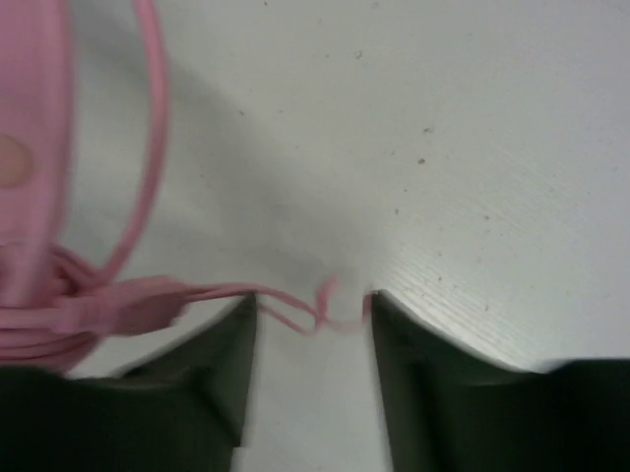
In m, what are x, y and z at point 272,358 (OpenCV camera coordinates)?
(-0.040, 0.101, 0.327)

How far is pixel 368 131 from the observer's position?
0.326m

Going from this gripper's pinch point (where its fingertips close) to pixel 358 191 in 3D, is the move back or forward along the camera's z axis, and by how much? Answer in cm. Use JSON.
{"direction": "forward", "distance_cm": 17.6}

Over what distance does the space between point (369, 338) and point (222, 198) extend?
0.820 ft

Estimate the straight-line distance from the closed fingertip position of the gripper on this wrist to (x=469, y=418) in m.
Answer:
0.102

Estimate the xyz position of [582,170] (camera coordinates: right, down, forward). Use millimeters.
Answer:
(210, -54, 306)

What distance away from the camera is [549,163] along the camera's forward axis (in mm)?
309

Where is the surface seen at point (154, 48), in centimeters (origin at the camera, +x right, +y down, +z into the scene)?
(-15.2, -17.4, 35.1)

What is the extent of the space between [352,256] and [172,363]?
0.247 m

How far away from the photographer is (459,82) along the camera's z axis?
0.320 metres

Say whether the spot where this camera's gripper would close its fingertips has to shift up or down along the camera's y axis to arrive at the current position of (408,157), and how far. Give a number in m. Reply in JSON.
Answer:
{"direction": "up", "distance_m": 0.090}

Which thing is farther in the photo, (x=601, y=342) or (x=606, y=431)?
(x=601, y=342)

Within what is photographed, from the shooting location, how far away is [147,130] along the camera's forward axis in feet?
1.141

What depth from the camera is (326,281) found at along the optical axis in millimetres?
325

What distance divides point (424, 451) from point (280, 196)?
0.284m

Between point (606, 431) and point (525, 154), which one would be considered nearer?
point (606, 431)

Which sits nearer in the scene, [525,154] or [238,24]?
[525,154]

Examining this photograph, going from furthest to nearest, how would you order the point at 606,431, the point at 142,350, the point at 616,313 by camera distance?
1. the point at 142,350
2. the point at 616,313
3. the point at 606,431

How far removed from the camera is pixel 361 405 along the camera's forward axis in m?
0.317

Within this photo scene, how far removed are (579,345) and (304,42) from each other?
0.337m

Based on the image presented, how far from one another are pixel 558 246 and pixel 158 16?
0.401 meters

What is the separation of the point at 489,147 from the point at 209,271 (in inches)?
10.13

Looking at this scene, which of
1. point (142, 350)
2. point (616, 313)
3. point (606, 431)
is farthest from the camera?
point (142, 350)

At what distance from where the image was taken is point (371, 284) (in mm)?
321

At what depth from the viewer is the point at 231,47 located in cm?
34.2

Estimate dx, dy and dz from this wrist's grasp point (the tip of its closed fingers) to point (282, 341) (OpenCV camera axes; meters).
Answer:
(-0.030, 0.064, 0.178)

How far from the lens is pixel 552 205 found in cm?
30.7
